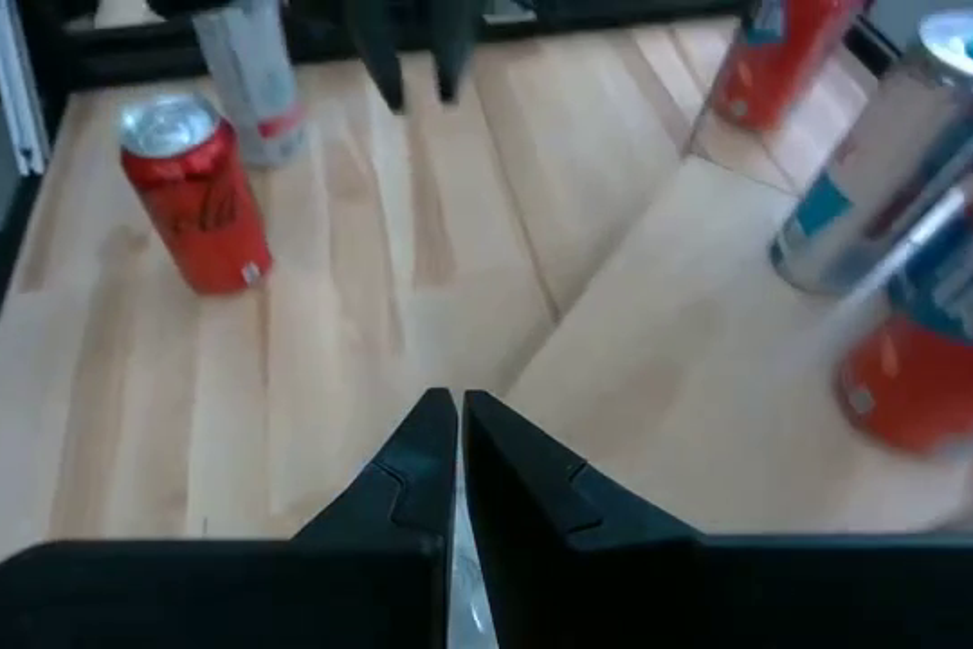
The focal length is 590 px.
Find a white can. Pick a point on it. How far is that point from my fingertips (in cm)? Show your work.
Where the fingertips would meet: pixel (469, 421), depth: about 10.9 cm
White can: pixel (238, 29), depth: about 38.0 cm
Ahead = object depth - fingertip depth = 38.0 - 10.9 = 27.1 cm
Right of the fingertips: about -12.4 cm
Down from the fingertips: about -20.8 cm
Straight-line distance = sqrt(ahead^2 + right^2 + down^2) = sqrt(27.1^2 + (-12.4)^2 + (-20.8)^2) = 36.3 cm
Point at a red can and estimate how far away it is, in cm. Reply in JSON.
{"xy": [177, 141], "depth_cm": 31.3}
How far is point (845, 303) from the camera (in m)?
0.328
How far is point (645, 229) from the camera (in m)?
0.365
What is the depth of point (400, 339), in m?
0.381
